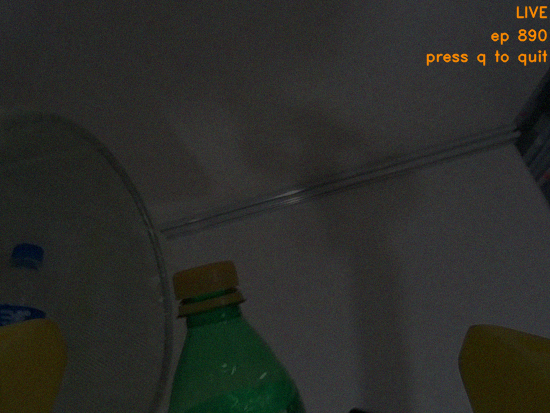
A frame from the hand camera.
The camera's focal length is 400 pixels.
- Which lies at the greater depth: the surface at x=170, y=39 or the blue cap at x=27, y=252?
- the surface at x=170, y=39
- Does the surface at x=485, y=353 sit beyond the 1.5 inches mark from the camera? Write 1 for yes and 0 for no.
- 1
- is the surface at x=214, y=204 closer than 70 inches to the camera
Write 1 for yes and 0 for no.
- 1
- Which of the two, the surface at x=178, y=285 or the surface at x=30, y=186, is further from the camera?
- the surface at x=30, y=186
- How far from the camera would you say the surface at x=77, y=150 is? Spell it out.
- fourteen inches
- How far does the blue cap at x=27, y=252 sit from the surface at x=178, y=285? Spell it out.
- thirteen inches
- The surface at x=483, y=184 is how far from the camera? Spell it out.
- thirty-four inches
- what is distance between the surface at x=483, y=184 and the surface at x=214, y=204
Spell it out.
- twenty-three inches
